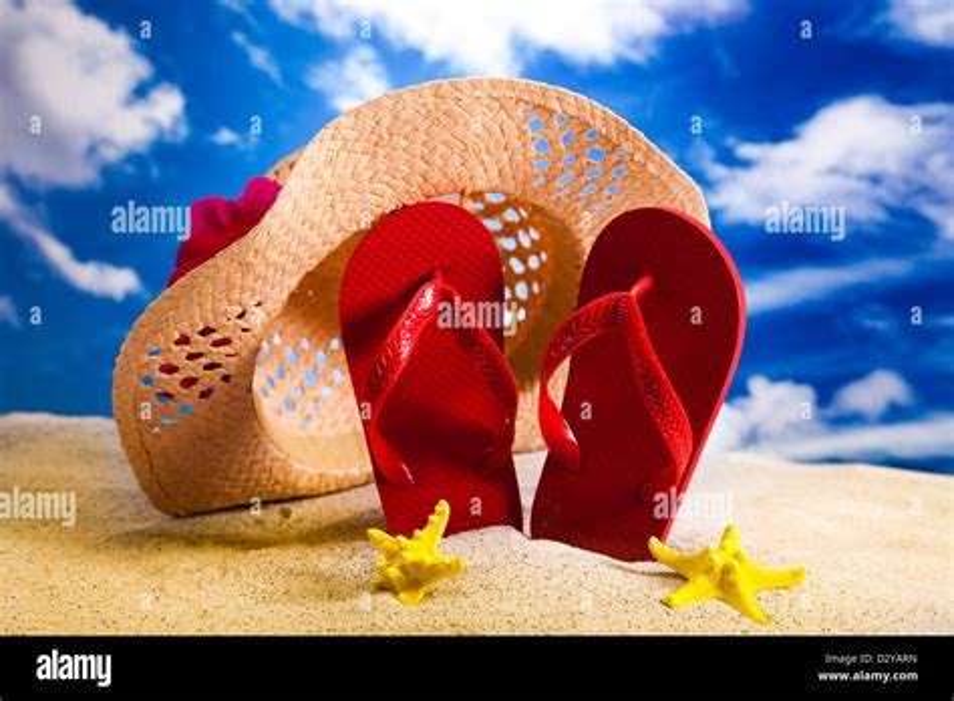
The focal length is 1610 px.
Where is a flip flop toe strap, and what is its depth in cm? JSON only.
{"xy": [639, 371], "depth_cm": 93.8}
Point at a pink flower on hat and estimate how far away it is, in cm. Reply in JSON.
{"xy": [222, 224], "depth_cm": 100.5}
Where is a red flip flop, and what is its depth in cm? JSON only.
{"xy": [637, 381], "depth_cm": 94.4}
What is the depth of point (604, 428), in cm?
101.0
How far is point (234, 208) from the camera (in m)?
1.007
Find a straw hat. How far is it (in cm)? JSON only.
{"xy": [278, 285], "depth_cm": 96.7}
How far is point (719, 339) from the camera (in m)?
0.958
